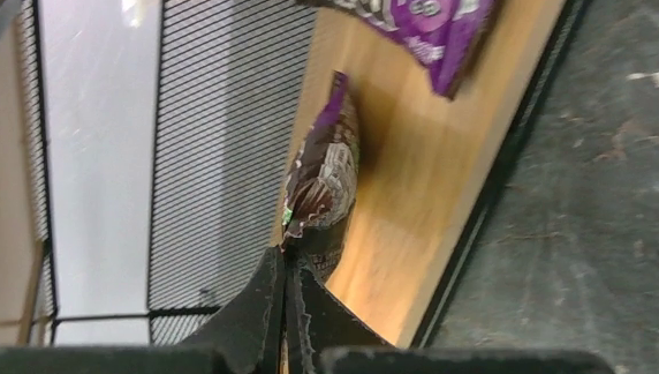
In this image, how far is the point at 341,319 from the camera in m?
0.090

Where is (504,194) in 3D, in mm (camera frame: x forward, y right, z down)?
(169, 57, 3)

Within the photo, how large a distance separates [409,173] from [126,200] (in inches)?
19.40

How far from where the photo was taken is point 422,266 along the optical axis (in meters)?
0.184

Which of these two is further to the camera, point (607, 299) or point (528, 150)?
point (528, 150)

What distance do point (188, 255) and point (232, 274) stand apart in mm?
98

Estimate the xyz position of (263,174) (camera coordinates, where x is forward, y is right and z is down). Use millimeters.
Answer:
(413, -56, -10)

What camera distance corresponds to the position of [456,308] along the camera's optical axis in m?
0.189

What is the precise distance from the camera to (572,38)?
14.7cm

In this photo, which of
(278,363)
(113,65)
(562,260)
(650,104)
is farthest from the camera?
(113,65)

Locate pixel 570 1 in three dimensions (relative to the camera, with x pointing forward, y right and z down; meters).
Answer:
(0.139, 0.064, -0.049)

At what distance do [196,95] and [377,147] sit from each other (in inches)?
14.80

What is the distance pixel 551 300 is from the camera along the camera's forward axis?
0.151 m

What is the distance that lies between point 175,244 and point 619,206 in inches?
20.02

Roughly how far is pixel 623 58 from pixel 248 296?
0.111 m

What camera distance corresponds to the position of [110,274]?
0.606 metres

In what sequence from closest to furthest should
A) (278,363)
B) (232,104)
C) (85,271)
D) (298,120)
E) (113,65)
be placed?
(278,363), (298,120), (232,104), (113,65), (85,271)

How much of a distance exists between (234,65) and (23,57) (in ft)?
0.893

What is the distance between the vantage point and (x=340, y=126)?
7.28 inches

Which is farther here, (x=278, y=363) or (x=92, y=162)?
(x=92, y=162)

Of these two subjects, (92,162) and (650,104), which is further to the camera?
(92,162)

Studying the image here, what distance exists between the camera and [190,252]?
1.903 feet

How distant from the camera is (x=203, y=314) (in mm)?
359
